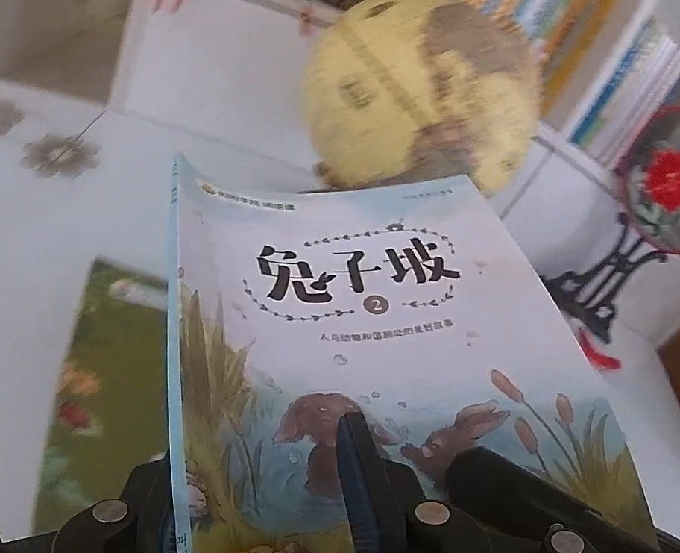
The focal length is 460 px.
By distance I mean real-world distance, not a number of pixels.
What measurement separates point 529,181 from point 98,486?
1.840ft

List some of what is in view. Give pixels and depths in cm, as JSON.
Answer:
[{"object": "green book", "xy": [98, 407], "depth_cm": 18.9}, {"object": "pale blue picture book", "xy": [352, 347], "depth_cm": 16.3}, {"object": "yellow globe", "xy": [426, 93], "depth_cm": 27.3}]

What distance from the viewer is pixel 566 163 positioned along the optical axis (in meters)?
0.53

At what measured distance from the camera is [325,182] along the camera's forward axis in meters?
0.40

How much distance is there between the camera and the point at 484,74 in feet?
0.90

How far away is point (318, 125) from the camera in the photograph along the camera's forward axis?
1.087ft

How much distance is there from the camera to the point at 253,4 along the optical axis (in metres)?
0.40

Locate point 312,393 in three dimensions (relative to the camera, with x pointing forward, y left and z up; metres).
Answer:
(0.146, 0.008, -0.038)

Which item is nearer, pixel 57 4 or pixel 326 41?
pixel 326 41

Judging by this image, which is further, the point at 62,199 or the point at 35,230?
the point at 62,199

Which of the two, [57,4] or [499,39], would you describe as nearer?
[499,39]

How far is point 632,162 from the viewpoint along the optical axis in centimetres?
49.6

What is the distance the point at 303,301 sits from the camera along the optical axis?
6.88 inches

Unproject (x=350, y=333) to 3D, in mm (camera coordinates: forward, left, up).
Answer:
(167, -4, -21)

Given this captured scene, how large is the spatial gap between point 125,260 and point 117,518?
284mm

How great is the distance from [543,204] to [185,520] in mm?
598

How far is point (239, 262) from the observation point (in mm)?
179

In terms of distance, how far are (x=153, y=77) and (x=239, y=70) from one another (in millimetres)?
97
